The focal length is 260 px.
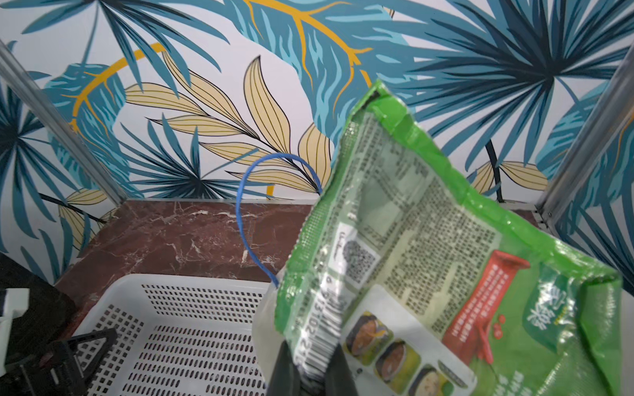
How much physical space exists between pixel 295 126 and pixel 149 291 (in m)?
0.428

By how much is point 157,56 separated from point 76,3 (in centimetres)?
15.5

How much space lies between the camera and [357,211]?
0.306 ft

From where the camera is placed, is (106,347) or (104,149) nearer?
(106,347)

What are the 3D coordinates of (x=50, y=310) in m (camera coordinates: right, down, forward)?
(-0.525, 0.207, 0.503)

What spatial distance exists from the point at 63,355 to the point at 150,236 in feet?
1.415

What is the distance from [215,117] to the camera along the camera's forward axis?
61.5cm

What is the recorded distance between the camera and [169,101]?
606 millimetres

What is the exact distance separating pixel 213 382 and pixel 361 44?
60.4cm

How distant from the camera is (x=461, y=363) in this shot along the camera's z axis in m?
0.109

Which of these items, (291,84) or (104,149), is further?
(104,149)

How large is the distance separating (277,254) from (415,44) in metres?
0.475

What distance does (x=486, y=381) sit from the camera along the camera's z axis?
0.364 ft

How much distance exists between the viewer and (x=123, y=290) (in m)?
0.471

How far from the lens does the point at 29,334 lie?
0.473 metres

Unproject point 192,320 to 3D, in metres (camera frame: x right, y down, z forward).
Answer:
(-0.241, 0.222, 0.499)

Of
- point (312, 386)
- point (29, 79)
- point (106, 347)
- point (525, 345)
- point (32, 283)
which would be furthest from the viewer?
point (29, 79)

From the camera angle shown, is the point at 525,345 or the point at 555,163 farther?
the point at 555,163

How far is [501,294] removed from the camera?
4.54 inches

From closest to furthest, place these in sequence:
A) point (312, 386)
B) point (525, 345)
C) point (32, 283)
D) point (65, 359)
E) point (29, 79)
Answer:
point (312, 386)
point (525, 345)
point (65, 359)
point (32, 283)
point (29, 79)

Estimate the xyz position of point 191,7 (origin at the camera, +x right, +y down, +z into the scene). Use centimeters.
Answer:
(-22.7, -32.1, 47.9)

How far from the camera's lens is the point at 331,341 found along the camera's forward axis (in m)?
0.078

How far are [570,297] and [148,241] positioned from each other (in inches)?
31.13
